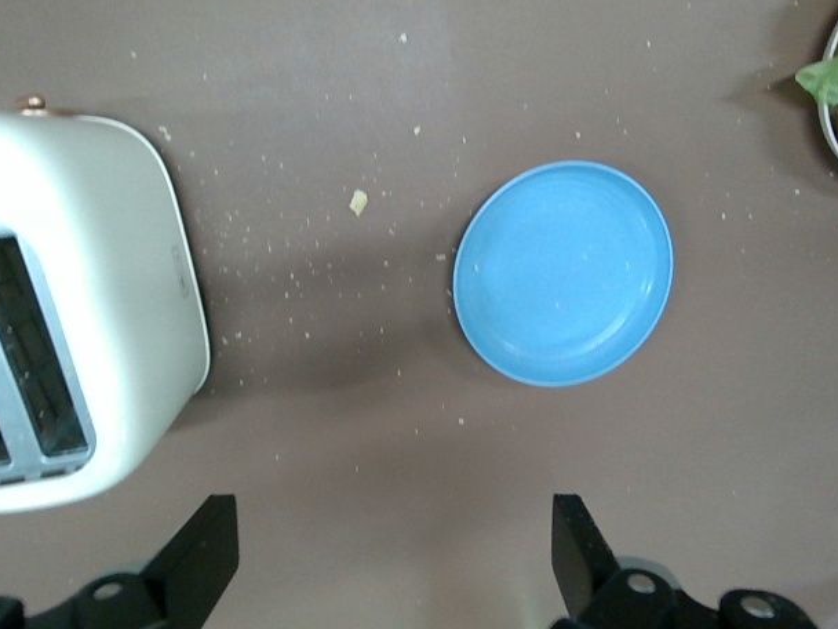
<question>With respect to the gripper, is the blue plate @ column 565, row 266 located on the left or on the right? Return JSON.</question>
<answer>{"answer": "right"}</answer>
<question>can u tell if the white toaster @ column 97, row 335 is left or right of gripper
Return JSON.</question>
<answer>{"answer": "left"}</answer>
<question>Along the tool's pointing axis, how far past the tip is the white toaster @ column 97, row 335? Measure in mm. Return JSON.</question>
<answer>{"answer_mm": 127}</answer>
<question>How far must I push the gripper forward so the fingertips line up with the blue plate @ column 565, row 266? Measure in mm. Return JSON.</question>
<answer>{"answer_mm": 323}</answer>
